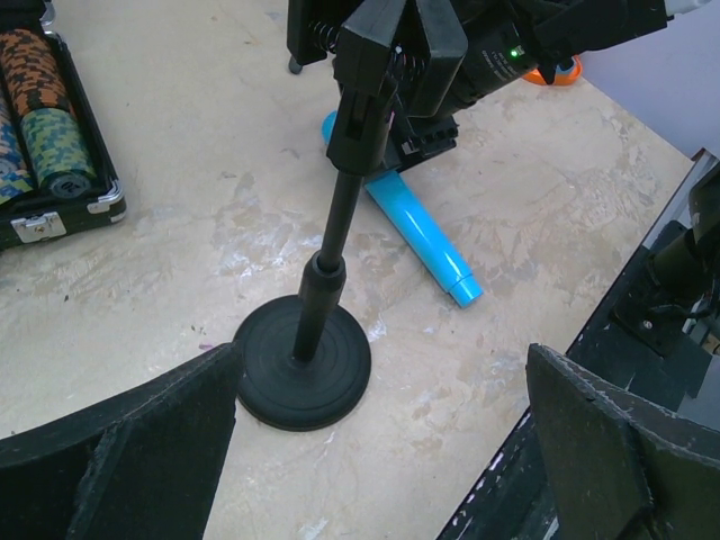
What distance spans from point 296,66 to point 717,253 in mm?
481

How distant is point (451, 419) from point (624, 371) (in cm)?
18.7

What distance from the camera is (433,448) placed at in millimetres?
374

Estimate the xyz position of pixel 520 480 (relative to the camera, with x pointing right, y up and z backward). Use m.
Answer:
(0.127, -0.167, -0.369)

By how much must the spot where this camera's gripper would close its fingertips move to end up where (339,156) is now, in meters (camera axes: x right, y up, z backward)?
(-0.015, 0.068, -0.036)

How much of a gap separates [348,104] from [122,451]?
0.120m

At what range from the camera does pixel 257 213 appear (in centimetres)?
45.6

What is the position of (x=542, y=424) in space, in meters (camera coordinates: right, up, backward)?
(0.049, -0.042, -0.125)

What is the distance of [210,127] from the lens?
500mm

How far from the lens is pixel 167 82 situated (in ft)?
1.703

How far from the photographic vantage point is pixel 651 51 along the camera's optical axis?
2.138 feet

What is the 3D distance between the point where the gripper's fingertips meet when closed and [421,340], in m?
0.280

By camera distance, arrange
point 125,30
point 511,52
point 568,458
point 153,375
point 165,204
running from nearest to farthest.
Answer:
point 568,458
point 511,52
point 153,375
point 165,204
point 125,30

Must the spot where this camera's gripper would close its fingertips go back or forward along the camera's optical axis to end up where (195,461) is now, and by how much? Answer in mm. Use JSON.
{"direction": "back", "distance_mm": 32}

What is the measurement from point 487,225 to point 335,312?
0.206m

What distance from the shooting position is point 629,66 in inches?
26.90

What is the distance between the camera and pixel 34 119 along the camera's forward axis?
1.326ft

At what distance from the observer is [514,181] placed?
55.3 cm

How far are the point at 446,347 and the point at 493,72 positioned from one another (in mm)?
227

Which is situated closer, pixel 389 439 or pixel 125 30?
pixel 389 439

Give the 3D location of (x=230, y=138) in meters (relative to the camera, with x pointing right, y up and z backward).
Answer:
(-0.128, 0.130, -0.497)

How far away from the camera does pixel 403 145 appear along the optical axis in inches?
15.92

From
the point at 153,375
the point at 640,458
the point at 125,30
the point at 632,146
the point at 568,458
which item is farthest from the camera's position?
the point at 632,146

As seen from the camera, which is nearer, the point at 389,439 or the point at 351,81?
the point at 351,81

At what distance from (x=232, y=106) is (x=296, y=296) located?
0.778 ft

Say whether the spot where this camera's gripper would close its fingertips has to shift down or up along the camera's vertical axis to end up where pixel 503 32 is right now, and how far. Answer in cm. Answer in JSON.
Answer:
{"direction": "up", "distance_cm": 18.9}
